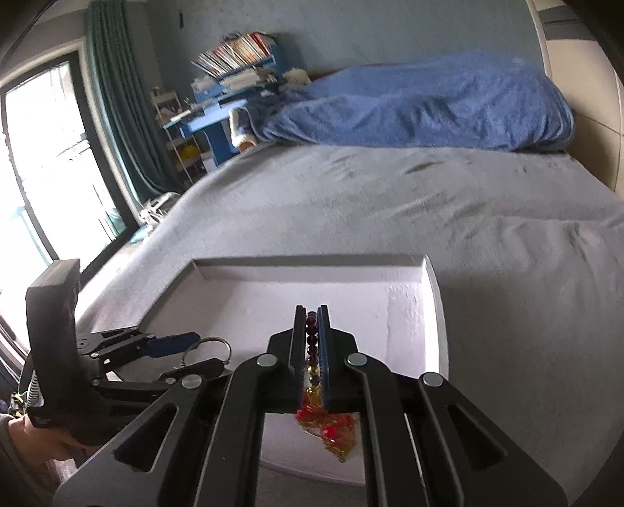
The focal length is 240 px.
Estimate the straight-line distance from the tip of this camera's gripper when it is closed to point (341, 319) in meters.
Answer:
0.093

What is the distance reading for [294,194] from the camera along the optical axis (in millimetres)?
489

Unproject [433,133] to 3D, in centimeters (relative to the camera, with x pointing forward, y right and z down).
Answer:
(63.9, 41.2, -40.4)

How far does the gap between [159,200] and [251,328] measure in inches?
69.85

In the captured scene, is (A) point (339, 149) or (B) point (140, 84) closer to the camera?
(A) point (339, 149)

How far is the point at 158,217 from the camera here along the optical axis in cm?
134.4

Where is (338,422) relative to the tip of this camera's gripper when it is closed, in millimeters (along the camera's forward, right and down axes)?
(4, 19, 76)

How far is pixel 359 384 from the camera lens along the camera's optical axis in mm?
71

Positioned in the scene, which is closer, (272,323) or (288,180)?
(272,323)

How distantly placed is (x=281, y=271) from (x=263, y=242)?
118 mm

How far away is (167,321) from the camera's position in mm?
254

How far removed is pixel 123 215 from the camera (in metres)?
1.613

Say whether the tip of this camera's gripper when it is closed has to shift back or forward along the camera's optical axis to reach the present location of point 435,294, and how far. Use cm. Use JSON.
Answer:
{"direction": "forward", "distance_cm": 4.1}

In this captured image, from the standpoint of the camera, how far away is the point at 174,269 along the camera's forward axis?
36.6 cm

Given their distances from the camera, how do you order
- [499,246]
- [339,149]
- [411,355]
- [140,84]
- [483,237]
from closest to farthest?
[411,355], [499,246], [483,237], [339,149], [140,84]

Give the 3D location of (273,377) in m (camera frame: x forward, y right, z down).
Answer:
(0.074, -0.012, 0.041)

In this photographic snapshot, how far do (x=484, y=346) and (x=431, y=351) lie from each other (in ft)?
0.184

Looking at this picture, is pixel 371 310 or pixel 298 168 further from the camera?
pixel 298 168

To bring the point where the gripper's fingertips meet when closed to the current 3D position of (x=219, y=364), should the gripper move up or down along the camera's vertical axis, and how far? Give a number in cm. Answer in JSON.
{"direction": "down", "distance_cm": 5.0}

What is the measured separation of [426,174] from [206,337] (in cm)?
48.2

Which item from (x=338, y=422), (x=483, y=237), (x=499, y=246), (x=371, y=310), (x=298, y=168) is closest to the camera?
(x=338, y=422)

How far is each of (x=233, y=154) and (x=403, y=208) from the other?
1859mm

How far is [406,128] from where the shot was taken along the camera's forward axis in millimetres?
680

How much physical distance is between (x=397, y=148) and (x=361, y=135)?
0.512 ft

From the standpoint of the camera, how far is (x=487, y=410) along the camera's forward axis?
0.110 metres

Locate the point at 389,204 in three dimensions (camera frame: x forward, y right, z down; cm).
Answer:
(37.2, 13.2, -8.4)

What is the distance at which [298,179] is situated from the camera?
55.9 cm
